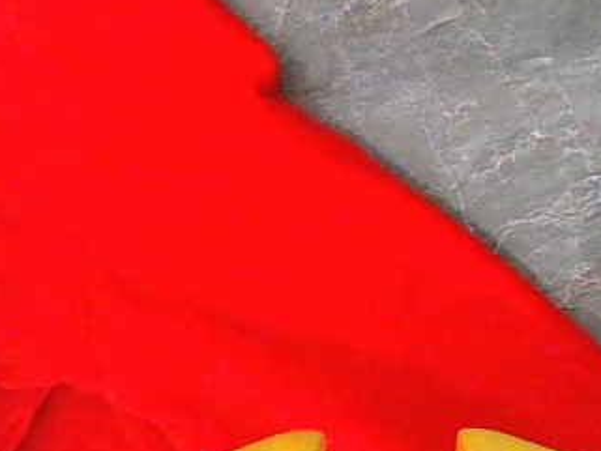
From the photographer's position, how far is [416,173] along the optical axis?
0.171 meters

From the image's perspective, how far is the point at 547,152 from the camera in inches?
6.18

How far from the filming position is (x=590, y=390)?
0.490 ft

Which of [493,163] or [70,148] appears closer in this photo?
[493,163]

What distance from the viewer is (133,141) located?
0.195 m

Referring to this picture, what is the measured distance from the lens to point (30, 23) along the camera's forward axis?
0.211m

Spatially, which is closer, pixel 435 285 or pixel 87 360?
pixel 435 285

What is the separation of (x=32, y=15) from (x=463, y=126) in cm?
12.6

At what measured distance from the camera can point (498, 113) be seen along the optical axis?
162 mm

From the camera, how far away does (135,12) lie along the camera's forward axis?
0.195m

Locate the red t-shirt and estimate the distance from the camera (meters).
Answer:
(62, 176), 0.205 meters

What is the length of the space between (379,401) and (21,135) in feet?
0.402

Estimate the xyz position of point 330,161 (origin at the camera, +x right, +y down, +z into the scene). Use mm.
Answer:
(7, -15, 172)

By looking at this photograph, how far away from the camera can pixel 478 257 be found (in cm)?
16.0

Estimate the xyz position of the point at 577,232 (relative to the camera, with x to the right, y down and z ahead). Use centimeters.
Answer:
(6.1, 0.2, 15.5)

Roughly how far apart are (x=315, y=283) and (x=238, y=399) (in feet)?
0.113

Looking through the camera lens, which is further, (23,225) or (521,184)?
(23,225)

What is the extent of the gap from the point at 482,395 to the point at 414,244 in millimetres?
36
